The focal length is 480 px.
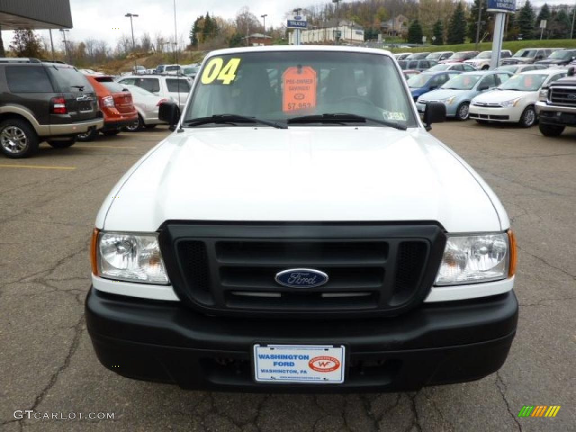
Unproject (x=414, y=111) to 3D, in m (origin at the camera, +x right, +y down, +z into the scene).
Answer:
(0.90, -0.75, 3.45)

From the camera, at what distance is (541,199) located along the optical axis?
6.63 m

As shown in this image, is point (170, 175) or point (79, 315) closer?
point (170, 175)

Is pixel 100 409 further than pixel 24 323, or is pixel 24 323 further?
pixel 24 323

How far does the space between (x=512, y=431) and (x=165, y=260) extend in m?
1.85

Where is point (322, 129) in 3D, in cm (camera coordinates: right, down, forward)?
(22, -56, 311)

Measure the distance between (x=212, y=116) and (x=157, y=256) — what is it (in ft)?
5.24

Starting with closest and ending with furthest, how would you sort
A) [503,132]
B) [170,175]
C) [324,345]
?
1. [324,345]
2. [170,175]
3. [503,132]

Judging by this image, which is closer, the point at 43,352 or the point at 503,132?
the point at 43,352

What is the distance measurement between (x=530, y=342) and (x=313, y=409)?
1.57m

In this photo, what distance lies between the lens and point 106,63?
6738cm

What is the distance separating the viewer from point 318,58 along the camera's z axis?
3.56 m

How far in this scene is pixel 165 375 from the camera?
2037 mm

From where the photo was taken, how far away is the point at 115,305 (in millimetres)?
2074

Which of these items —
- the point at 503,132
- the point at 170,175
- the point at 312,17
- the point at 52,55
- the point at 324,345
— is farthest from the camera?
the point at 312,17

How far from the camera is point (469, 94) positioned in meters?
16.2

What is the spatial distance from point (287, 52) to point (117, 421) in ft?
8.92

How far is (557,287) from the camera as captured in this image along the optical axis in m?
3.88

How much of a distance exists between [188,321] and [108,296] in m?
0.41

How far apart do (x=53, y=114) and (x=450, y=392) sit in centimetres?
900

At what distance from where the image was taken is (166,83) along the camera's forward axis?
15305 millimetres

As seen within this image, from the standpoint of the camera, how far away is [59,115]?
926 cm

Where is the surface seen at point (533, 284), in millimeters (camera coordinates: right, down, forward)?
(2006, 558, 3930)
